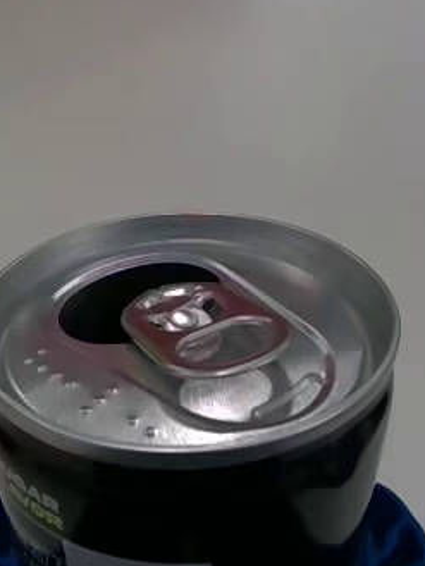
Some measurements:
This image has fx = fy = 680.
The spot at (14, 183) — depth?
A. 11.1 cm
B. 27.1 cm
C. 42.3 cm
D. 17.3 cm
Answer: B. 27.1 cm
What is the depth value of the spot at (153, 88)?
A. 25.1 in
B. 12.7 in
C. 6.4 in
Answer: B. 12.7 in
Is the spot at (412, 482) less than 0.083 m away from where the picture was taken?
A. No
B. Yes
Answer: A. No
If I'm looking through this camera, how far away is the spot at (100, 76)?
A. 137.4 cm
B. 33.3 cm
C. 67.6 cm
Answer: B. 33.3 cm
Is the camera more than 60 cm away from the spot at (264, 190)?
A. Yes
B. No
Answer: B. No
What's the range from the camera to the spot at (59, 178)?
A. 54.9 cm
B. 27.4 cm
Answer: B. 27.4 cm
